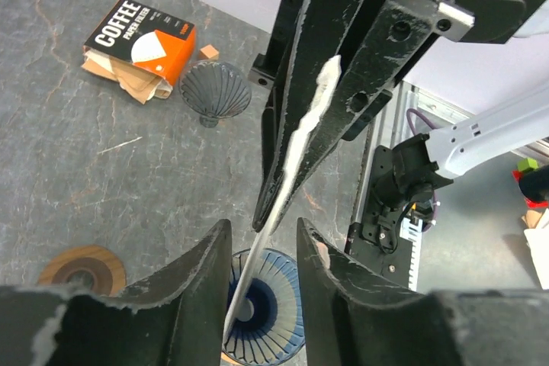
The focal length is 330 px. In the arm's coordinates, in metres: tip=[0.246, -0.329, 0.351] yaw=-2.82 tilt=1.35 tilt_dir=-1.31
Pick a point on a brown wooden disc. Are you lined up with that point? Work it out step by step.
Brown wooden disc: at (87, 262)
Where the gripper would land, going straight down: (205, 306)
Offset right in the image ≈ -0.153 m
Offset up in the image ≈ 0.047 m
Image right, in the arm's axes = (cos(yaw), sin(yaw)) = (cos(-2.82), sin(-2.82)) = (-0.949, -0.316)
Image up, in the arm's axes = (-sin(yaw), cos(yaw)) = (0.316, -0.949)
Move = offset right * image right + offset up * image up = -0.153 * (-0.949, -0.316) + 0.047 * (0.316, -0.949) = (0.160, 0.004) m
Goal = tip + move = (0.246, -0.329) + (0.160, 0.004) = (0.406, -0.325) m
Distance to move = sqrt(0.160^2 + 0.004^2) = 0.160 m
Lined up (within 0.02 m)? 0.160 >= 0.02, so no
